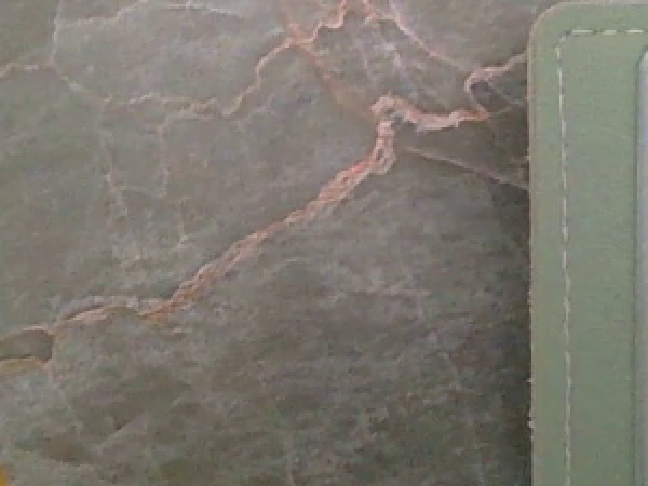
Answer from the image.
Q: Depth estimate for the sage-green card holder at (592, 361), please. A rough figure will do. Answer in a sentence.
A: Relative to the camera, the sage-green card holder at (592, 361) sits at a depth of 102 millimetres.
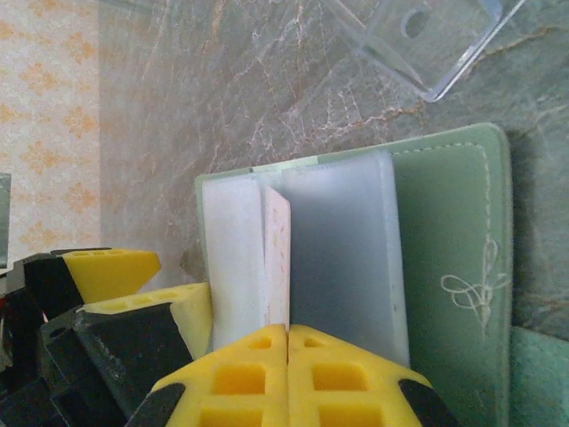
Q: Depth estimate for the point at (150, 346), please. A rough figure will do. Answer in a sentence.
A: Relative to the camera, the point at (150, 346) sits at a depth of 147 millimetres.
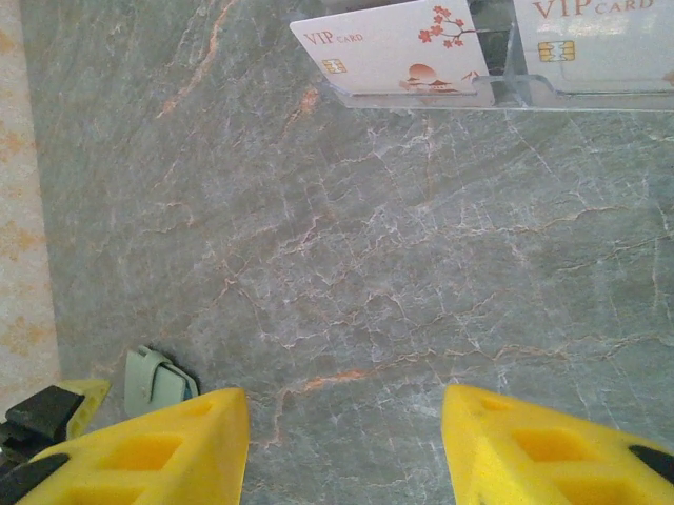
Q: Depth estimate for the point at (56, 121), please. A rough figure will do. Answer in a sentence.
A: Relative to the camera, the point at (56, 121) sits at a depth of 530 millimetres.
